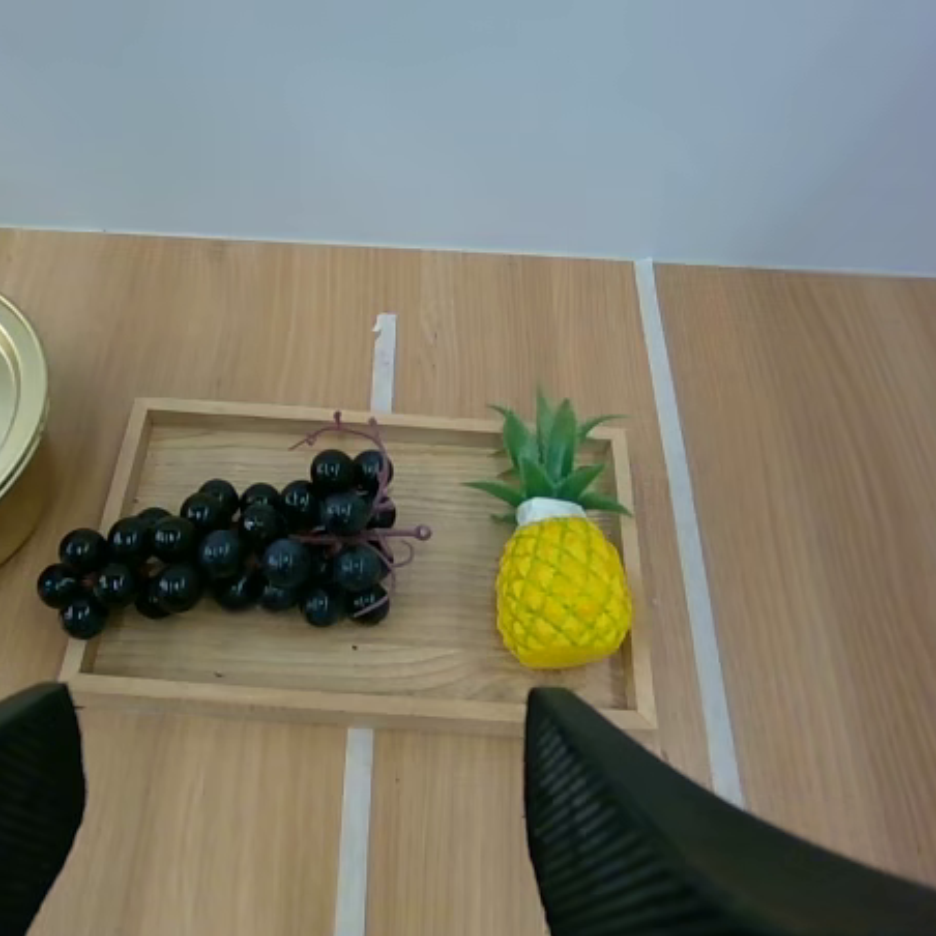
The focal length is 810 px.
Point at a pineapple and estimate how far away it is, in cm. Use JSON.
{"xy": [564, 599], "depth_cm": 33.1}
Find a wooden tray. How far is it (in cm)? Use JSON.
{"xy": [435, 667], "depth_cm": 37.4}
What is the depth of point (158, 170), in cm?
47.9
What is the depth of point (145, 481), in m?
0.42
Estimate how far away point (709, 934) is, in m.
0.06
